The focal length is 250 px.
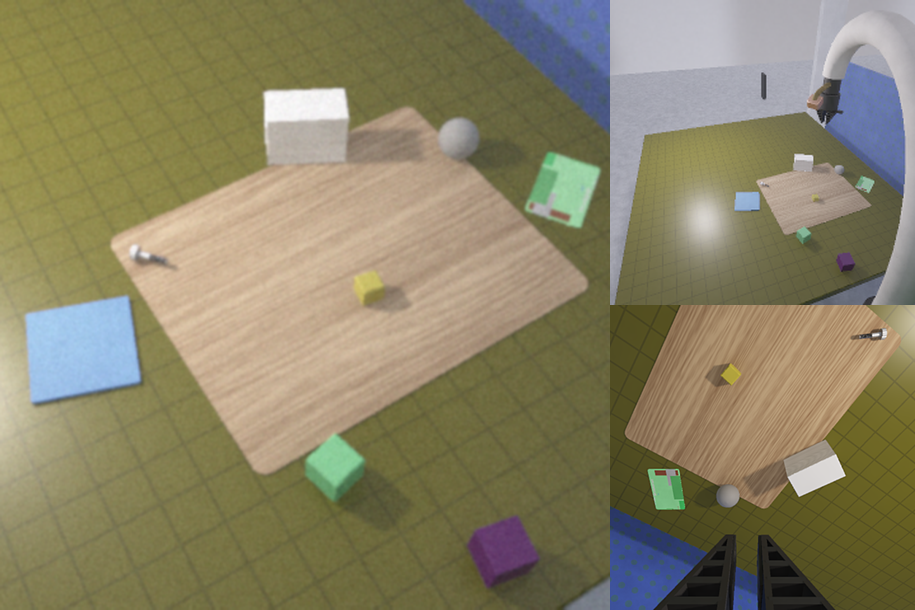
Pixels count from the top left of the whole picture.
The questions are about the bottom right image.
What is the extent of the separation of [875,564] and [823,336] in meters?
0.47

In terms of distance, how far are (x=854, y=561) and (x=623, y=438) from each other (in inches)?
20.25

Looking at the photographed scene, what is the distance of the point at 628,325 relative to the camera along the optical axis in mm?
331

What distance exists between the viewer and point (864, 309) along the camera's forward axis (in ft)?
1.08

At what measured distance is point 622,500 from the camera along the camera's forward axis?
0.45 meters

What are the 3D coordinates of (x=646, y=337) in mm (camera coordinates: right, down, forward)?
(-159, -165, 338)

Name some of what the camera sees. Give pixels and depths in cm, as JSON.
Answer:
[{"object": "ball", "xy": [728, 496], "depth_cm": 40.9}, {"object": "block", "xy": [730, 374], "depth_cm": 34.1}, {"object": "card", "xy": [666, 489], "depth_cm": 44.4}, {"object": "bolt", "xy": [878, 334], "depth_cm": 33.4}]

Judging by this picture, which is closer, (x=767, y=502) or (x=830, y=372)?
(x=830, y=372)

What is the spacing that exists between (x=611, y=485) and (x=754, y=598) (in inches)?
20.85

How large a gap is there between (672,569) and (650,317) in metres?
0.58

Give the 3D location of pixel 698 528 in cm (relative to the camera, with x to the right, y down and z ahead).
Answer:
(-12.6, 13.9, 48.6)

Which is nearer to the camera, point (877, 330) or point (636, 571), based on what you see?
point (877, 330)

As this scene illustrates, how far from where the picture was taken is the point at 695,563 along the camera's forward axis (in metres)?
0.70

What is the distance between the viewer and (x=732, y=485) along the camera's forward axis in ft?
1.40

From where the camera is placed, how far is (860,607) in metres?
0.60

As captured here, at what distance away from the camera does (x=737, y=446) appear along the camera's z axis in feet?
1.34

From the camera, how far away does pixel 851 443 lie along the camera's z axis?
41.5 centimetres
